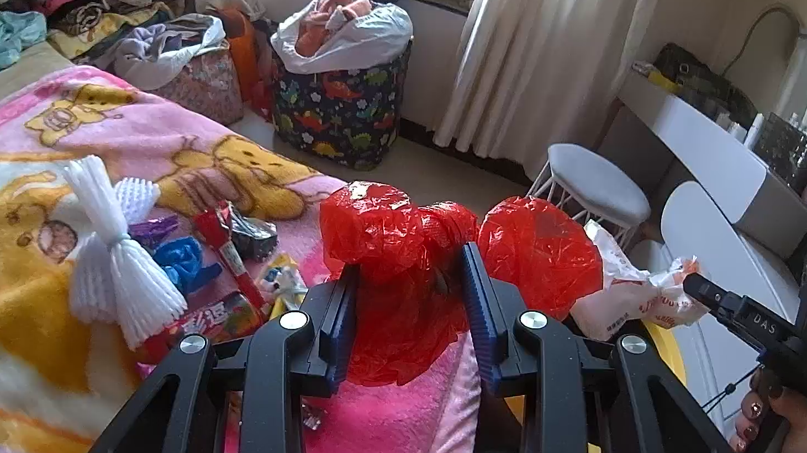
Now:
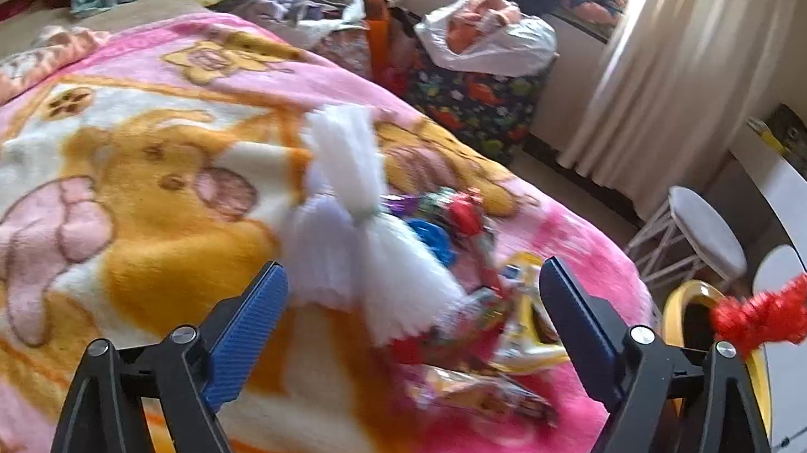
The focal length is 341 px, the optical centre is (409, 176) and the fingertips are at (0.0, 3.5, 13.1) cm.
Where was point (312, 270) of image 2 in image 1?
[82, 294]
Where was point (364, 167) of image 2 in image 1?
[101, 205]
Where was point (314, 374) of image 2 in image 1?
[106, 376]
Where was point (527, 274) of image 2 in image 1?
[281, 276]
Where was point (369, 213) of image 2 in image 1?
[113, 241]
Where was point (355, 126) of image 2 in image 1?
[91, 173]
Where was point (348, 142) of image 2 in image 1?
[89, 186]
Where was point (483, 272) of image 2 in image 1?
[235, 279]
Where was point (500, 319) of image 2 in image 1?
[254, 322]
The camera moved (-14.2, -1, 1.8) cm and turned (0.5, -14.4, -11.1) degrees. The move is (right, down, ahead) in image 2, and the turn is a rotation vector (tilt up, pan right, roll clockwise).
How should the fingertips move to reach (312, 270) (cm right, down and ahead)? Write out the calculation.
In image 1: (82, 294)
Lens distortion: too large to triangulate
Estimated depth ~ 17.8 cm
Right of the camera ~ -5.3 cm
Down from the camera ~ 5.2 cm
From the fingertips = (right, down, depth) - fingertips = (-5.3, 5.2, 17.8) - (0.0, 3.5, 13.1) = (-5.3, 1.7, 4.7) cm
Between the fingers? no
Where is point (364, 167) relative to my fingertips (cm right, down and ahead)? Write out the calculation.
In image 1: (101, 205)
Lens distortion: too large to triangulate
Estimated depth ~ 19.7 cm
Right of the camera = (x - centre x) * depth / focal length = (364 - 409) * 19.7 / 341 = -2.6 cm
Down from the camera = (y - centre y) * depth / focal length = (167 - 176) * 19.7 / 341 = -0.5 cm
From the fingertips = (right, down, depth) - fingertips = (-2.6, -0.5, 19.7) - (0.0, 3.5, 13.1) = (-2.6, -4.0, 6.6) cm
Between the fingers? no
